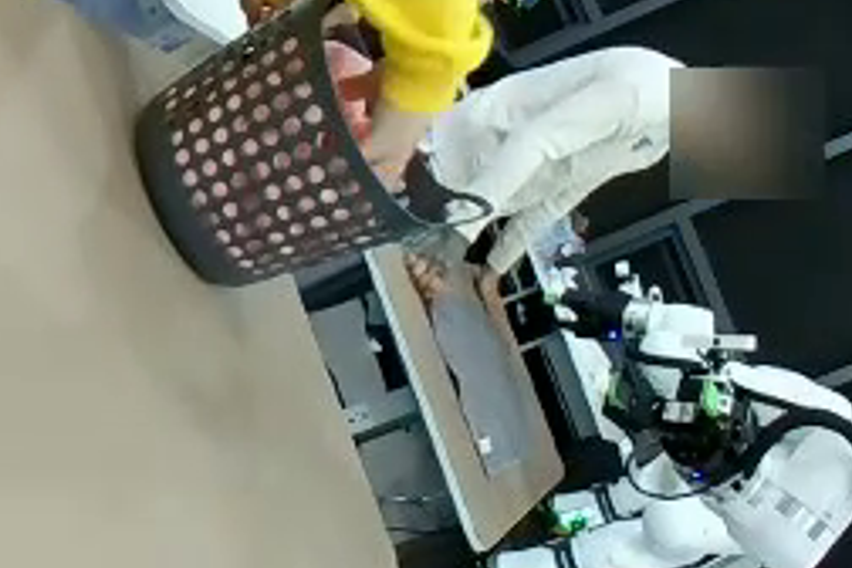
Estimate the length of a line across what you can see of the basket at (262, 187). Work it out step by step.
Actual size ≈ 20.4 cm
Edge pixels: (220, 49), (325, 262)
Apparent size = √((325 − 220)² + (262 − 49)²) = 237 px
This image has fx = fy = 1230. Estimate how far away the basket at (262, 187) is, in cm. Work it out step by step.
Distance = focal length × actual size / apparent size = 1230 × 20.4 / 237 = 105.9 cm
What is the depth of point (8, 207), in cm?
81.0
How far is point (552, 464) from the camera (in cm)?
290.6
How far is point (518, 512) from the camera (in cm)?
241.2
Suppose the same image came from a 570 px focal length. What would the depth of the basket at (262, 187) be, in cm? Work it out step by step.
Distance = focal length × actual size / apparent size = 570 × 20.4 / 237 = 49.1 cm
